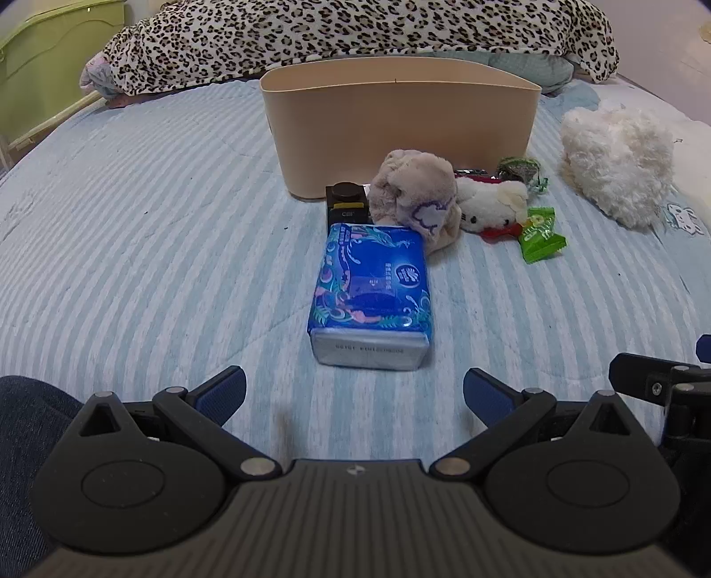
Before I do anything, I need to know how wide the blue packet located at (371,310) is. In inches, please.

2.7

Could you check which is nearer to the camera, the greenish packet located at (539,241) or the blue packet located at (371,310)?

blue packet

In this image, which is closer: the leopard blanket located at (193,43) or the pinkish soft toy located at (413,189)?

pinkish soft toy

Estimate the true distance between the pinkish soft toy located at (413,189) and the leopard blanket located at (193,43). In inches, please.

33.2

